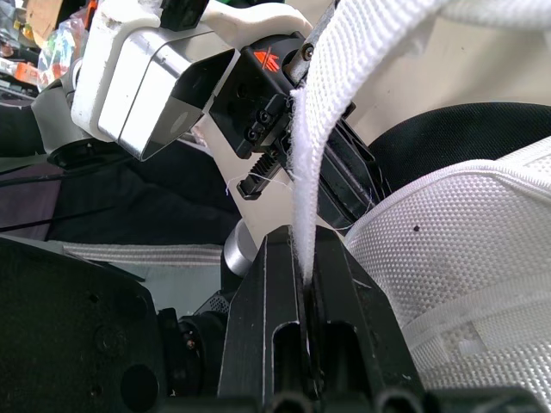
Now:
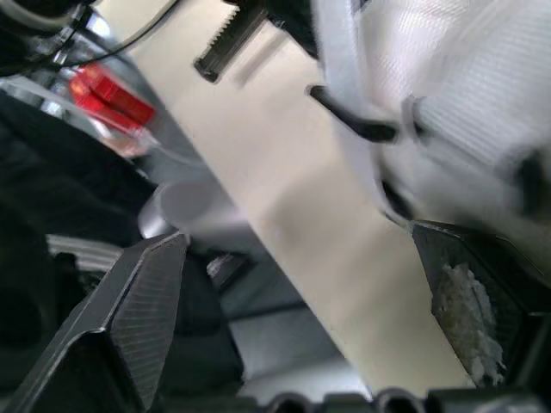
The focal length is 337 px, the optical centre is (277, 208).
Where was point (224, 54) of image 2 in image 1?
[262, 185]
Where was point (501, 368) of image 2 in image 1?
on the gripper
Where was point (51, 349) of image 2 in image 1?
on the gripper
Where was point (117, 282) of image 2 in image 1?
on the gripper
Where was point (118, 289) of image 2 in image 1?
on the gripper
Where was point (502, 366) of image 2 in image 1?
on the gripper
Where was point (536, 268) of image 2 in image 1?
on the gripper
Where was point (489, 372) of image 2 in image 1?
on the gripper
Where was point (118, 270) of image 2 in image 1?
on the gripper
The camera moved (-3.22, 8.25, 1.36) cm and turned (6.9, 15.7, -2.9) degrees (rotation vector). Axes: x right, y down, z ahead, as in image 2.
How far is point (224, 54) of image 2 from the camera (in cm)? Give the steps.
In image 1: (262, 185)
Lens distortion: small
Without the rotation = (262, 185) rotated by (-6.9, -15.7, 2.9) degrees = (166, 223)
Disparity in y = 223 - 54 = 169 px
Pixels from centre = 223 - 208 = 15 px
Depth = (focal length * move down - pixels from centre * move ahead) / disparity = (337 * 8.25 - 15 * 1.36) / 169 = (2780.25 - 20.4) / 169 = 2759.85 / 169 = 16.3 cm
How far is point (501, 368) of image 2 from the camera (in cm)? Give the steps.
In image 1: it moves with the camera, so can't triangulate
Estimated depth ~ 6.3 cm
